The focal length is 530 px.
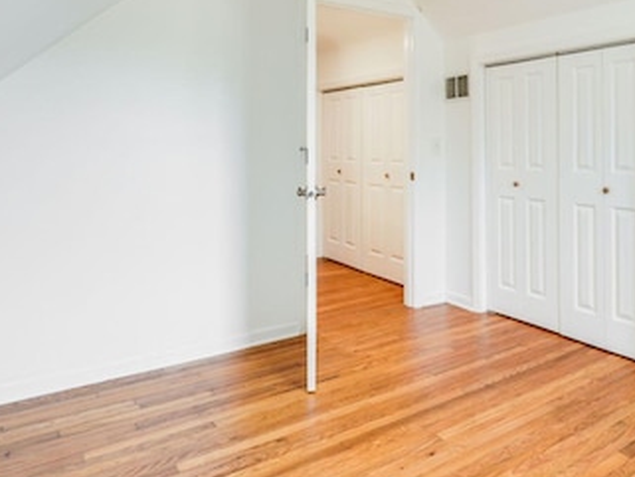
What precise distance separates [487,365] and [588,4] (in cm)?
211

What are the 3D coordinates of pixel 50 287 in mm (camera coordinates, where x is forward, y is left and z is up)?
(2891, 1238, -209)

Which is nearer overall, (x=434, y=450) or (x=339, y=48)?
(x=434, y=450)

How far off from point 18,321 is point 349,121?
3365 millimetres

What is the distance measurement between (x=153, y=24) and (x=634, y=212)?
9.15 feet

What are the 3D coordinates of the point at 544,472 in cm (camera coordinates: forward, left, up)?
(193, -85, -85)

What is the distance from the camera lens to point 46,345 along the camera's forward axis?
2.92 m

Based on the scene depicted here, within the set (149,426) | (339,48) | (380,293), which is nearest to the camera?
(149,426)

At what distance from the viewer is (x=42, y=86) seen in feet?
8.96

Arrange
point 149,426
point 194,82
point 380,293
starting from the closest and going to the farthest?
point 149,426, point 194,82, point 380,293

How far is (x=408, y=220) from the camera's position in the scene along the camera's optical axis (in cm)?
389

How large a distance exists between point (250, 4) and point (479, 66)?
1565 mm

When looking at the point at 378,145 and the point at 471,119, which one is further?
the point at 378,145

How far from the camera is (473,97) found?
3.51 m

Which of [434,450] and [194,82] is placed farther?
[194,82]

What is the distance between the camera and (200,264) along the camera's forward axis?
10.5ft

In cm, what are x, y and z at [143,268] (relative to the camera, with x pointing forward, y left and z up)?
(307, 88, -13)

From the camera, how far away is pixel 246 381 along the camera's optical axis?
291 cm

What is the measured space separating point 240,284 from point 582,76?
2.38 m

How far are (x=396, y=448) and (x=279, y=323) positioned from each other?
1.41 m

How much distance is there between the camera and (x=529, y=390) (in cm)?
254

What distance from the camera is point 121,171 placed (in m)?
2.95

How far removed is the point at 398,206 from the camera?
15.5ft
